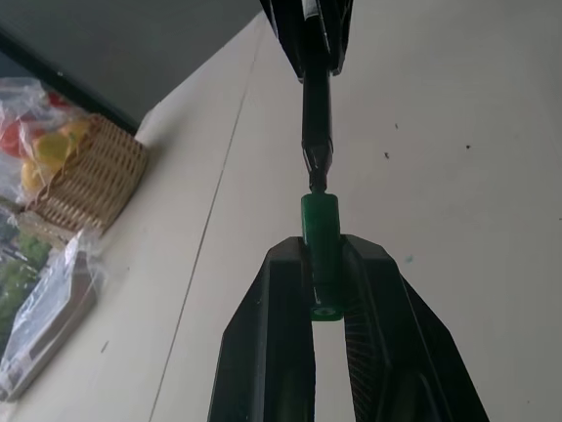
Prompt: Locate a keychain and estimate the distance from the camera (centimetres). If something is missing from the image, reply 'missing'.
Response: missing

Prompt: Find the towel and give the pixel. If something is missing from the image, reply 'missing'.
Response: missing

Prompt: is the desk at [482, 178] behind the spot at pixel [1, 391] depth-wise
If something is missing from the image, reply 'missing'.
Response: No

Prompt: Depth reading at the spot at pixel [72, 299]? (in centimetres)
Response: 41.1

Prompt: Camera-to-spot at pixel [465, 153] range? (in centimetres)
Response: 19.1

